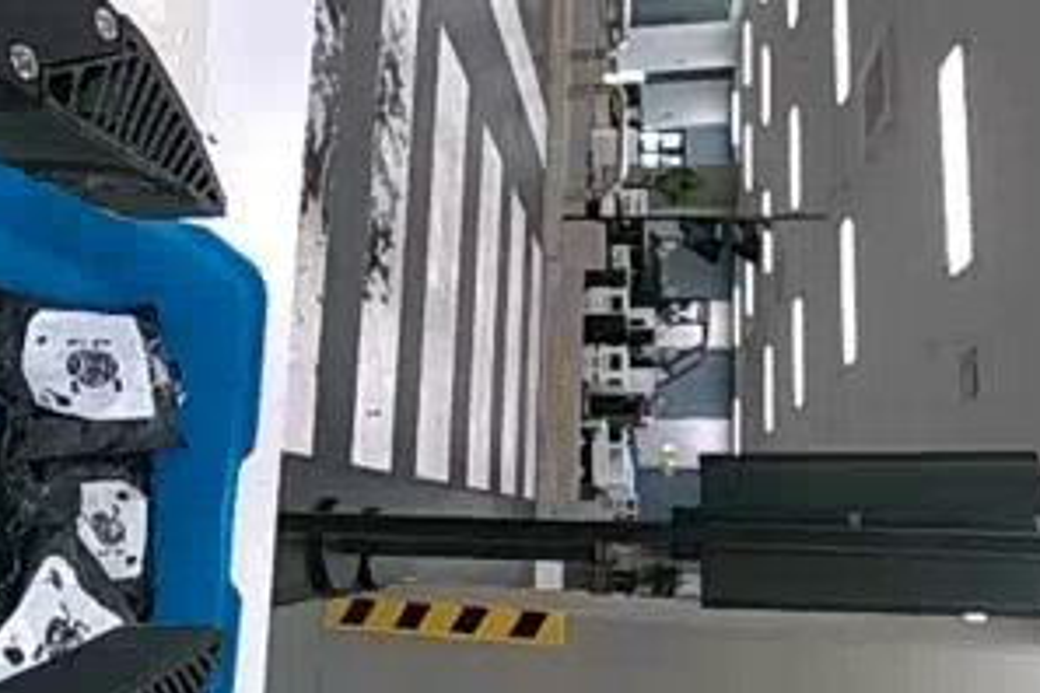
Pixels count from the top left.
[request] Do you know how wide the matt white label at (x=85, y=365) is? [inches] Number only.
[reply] 2.4
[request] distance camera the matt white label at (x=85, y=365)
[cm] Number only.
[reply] 38.2
